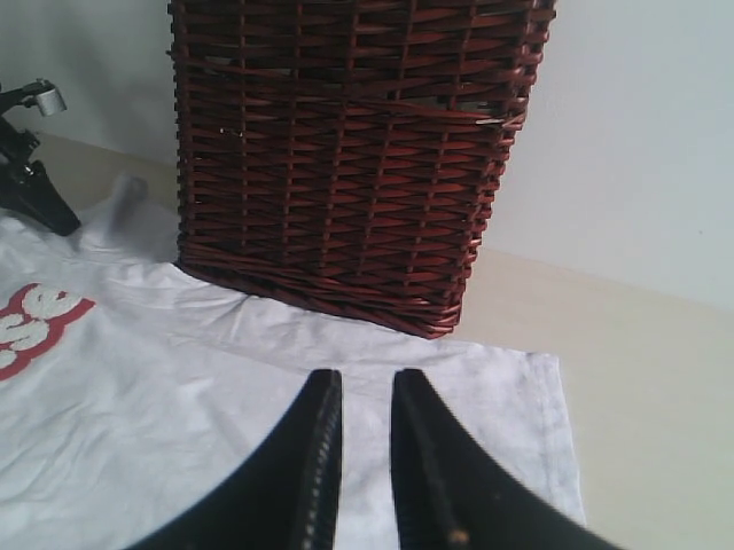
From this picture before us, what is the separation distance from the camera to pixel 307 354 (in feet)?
1.520

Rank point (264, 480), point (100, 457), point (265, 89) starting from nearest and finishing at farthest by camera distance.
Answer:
point (264, 480), point (100, 457), point (265, 89)

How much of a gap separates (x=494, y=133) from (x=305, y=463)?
0.375 meters

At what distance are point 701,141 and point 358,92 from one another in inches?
14.18

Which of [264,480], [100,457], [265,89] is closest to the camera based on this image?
[264,480]

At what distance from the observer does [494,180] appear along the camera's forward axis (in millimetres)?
446

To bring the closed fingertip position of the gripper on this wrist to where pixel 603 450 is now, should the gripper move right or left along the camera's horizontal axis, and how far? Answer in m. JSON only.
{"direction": "right", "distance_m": 0.171}

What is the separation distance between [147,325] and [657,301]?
521 millimetres

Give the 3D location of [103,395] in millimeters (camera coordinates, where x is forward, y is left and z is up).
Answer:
(394, 180, -99)

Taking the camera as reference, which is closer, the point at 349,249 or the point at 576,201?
the point at 349,249

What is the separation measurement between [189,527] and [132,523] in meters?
0.295

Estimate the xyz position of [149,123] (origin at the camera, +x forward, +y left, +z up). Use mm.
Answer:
(781, 295, 178)

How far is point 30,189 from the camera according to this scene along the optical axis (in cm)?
54.0

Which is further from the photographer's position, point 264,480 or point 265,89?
point 265,89

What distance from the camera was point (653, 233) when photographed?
61.4cm

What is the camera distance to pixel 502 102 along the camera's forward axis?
1.340 feet

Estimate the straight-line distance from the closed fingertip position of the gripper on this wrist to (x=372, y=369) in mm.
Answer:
342

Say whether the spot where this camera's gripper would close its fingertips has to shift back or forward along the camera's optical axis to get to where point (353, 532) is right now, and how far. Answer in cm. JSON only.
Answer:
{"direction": "forward", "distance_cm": 20.2}

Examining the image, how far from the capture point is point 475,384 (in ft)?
1.495

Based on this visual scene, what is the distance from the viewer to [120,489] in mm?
331

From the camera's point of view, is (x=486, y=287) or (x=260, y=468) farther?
(x=486, y=287)

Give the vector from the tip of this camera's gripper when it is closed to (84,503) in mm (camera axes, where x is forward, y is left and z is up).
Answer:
(199, 156, -109)

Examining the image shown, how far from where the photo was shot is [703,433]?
1.433 feet

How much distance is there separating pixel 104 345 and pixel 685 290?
0.586 meters

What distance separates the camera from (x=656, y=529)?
0.351 m

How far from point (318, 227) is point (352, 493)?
0.220 meters

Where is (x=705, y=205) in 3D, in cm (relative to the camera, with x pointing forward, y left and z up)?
(58.2, -34.7, 4.8)
